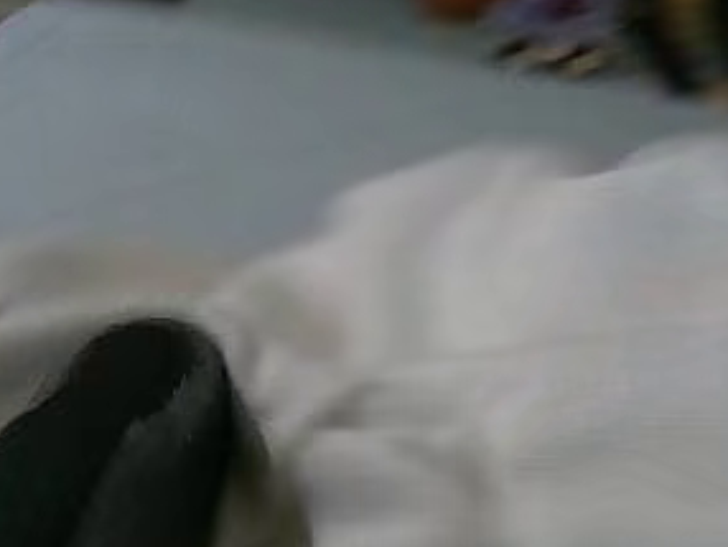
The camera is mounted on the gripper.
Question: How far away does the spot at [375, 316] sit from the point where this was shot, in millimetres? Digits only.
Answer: 124

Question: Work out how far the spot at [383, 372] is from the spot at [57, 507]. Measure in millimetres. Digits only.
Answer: 40

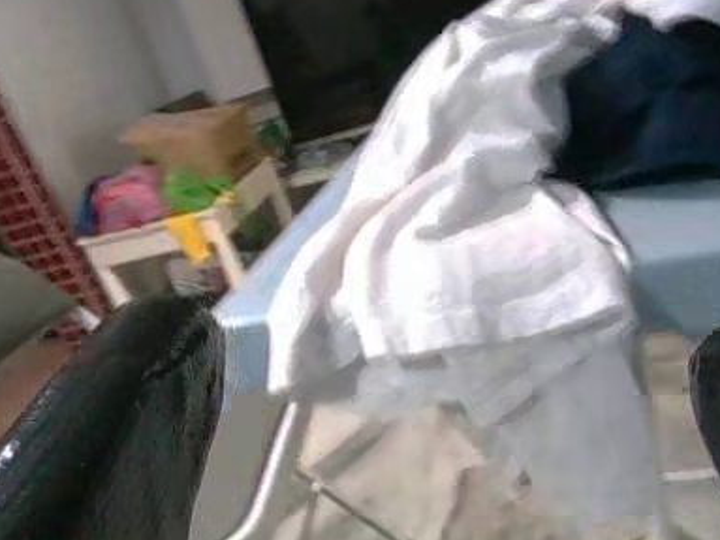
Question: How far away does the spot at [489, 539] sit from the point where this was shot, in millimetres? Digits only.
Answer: 1196

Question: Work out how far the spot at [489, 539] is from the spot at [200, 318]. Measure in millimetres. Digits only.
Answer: 1204

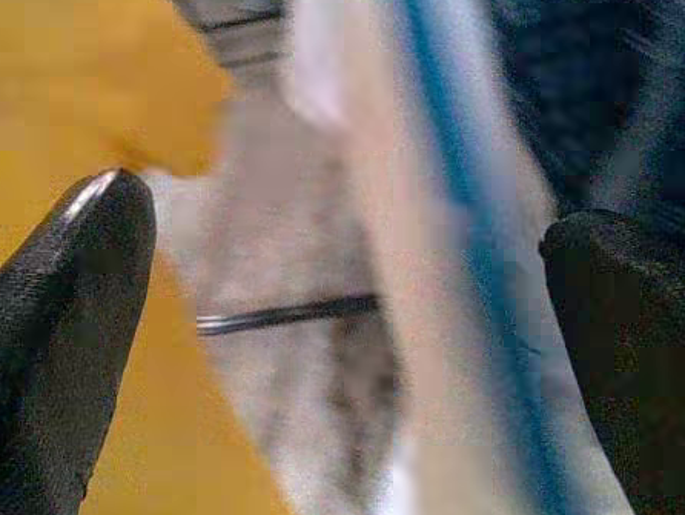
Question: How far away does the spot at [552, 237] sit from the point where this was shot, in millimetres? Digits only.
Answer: 104

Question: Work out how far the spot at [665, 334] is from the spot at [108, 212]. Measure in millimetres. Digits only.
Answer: 72

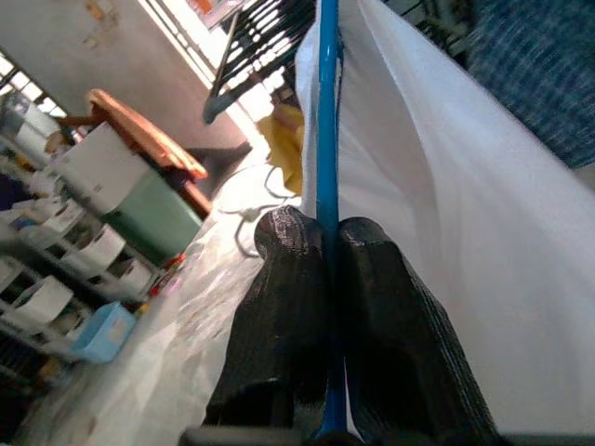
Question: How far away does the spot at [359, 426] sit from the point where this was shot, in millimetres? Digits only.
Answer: 69

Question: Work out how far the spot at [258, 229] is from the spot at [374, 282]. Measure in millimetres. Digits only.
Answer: 34

